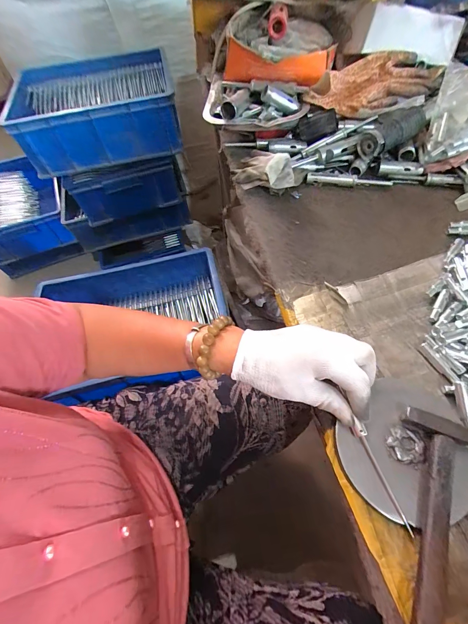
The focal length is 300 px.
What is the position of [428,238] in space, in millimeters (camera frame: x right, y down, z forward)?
(284, -107, 433)

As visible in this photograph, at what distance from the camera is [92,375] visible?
1.227 feet

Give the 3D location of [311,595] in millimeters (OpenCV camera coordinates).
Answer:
(94, 346, 360)

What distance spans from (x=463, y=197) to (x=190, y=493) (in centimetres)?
62.0

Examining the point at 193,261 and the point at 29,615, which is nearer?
the point at 29,615

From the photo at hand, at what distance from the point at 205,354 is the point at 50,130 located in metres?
0.733

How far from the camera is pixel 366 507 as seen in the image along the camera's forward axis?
0.265 metres

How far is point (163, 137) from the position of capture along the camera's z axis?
0.774 meters

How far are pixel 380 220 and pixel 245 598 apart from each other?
0.547m

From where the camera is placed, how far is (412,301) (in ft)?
1.243

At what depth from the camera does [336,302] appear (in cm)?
37.4

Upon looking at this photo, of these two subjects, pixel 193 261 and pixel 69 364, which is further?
pixel 193 261

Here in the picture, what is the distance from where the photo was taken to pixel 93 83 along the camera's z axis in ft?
2.484

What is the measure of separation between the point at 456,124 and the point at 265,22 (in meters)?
0.384

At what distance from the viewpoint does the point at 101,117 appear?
70.0 centimetres

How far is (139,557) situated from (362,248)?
0.448 meters

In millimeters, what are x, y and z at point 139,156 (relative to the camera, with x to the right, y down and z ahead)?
(-254, -417, 791)

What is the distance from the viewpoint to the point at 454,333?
33.4 cm

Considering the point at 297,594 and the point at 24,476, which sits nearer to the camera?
the point at 24,476

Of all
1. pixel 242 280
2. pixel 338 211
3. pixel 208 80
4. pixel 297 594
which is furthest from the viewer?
pixel 242 280

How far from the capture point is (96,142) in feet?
2.448

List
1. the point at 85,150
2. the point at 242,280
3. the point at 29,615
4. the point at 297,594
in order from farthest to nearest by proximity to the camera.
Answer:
the point at 242,280, the point at 85,150, the point at 297,594, the point at 29,615

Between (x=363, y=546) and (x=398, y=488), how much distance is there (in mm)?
59
